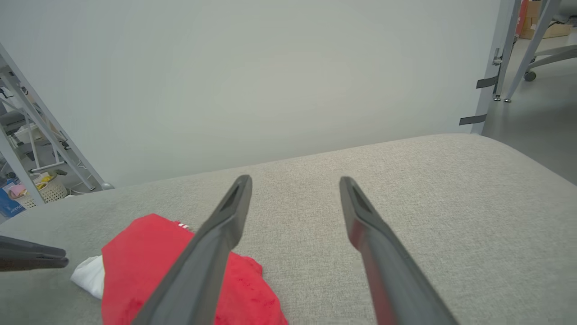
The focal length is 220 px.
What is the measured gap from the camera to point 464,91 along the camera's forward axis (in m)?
0.512

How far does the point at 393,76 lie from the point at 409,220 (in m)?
0.383

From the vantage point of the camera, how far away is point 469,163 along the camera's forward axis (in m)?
0.310

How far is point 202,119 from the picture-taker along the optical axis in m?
0.600

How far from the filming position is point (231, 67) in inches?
20.36

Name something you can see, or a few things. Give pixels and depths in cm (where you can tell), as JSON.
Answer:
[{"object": "pale wall", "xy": [270, 68], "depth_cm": 51.3}, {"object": "garment", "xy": [148, 253]}]

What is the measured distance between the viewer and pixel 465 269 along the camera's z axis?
0.190m

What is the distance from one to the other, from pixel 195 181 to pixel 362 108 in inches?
16.49

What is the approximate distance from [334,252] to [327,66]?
1.365ft

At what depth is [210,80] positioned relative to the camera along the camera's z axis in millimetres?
538

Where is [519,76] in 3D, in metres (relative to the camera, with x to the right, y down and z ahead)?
(1.379, -0.503, 1.249)

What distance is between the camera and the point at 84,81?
1.850 feet

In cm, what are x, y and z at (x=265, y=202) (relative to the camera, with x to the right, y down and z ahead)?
(-3.2, 5.9, 31.6)

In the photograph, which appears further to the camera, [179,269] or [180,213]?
[180,213]

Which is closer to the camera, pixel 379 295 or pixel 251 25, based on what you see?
pixel 379 295

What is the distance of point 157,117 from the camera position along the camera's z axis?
1.999 feet

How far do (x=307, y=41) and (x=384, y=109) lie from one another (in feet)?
0.808

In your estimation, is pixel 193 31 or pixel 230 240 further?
pixel 193 31
